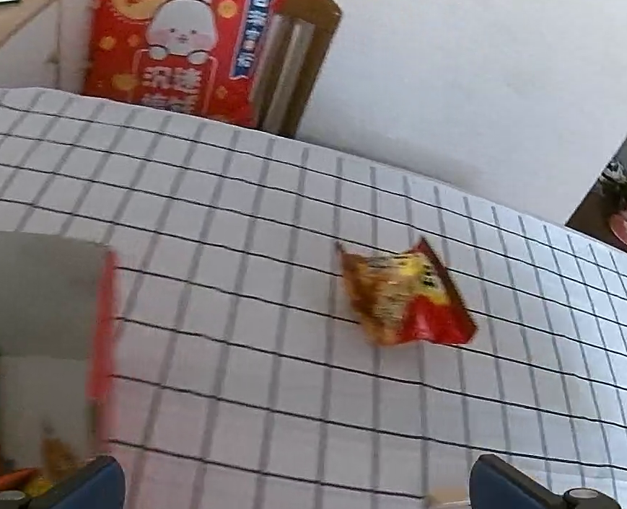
**Question:** Estimate depth: the spot at pixel x=395, y=269. Report lengths in centimetres.
**Answer:** The depth is 34.5 centimetres.

**Question:** How much distance separates the camera from the spot at pixel x=3, y=349 in centimetres?
**Answer:** 26.8 centimetres from the camera.

**Question:** What's nearer the camera in this picture, the spot at pixel x=519, y=324 or the spot at pixel x=614, y=162?
**Answer:** The nearer one is the spot at pixel x=519, y=324.

**Question:** From where this photo was taken, how far away is the spot at pixel x=547, y=322 in centimetres?
**Answer:** 43.4 centimetres or so.

**Question:** How far into the scene is the spot at pixel x=265, y=399, counting from the camera in centimetres?
**Answer:** The camera is 30.6 centimetres from the spot at pixel x=265, y=399.

**Question:** Estimate depth: the spot at pixel x=593, y=200. Report lengths in centimetres.
**Answer:** Somewhere near 210.6 centimetres.

